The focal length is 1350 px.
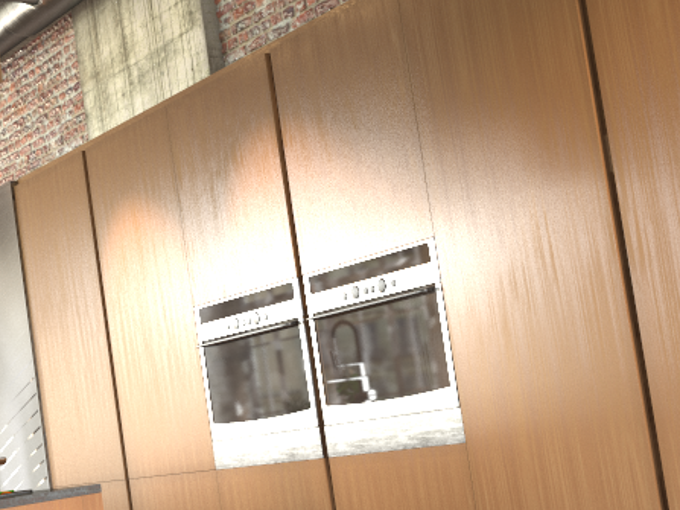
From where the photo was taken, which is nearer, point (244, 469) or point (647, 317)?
point (647, 317)

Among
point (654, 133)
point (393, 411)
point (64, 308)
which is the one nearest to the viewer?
point (654, 133)

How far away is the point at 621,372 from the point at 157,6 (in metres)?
4.63

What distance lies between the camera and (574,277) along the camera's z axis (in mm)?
4657

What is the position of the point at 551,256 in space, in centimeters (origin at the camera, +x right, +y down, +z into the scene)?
(74, 1, 474)

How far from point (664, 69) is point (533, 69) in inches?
22.2

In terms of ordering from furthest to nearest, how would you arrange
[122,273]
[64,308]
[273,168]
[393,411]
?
[64,308] > [122,273] > [273,168] > [393,411]

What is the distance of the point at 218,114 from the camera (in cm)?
632

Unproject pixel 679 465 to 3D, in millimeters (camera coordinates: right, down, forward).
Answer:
(1091, 676, 4337)

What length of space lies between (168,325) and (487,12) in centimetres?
259

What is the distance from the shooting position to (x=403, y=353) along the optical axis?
17.6 feet

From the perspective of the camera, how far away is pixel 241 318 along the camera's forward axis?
20.5 feet

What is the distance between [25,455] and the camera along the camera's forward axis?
8.06 meters

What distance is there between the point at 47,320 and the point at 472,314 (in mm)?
3502

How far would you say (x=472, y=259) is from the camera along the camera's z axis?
5038 mm

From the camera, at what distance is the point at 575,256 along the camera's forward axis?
4649 mm

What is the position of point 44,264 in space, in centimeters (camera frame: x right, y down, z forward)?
(-171, 5, 778)

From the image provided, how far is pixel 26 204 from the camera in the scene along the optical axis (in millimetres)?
7923

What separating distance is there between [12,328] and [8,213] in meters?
0.69

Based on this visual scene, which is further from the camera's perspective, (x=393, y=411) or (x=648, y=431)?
(x=393, y=411)

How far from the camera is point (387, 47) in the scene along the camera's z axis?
211 inches

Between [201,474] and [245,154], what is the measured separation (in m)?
1.60

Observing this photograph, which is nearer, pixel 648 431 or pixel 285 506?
pixel 648 431
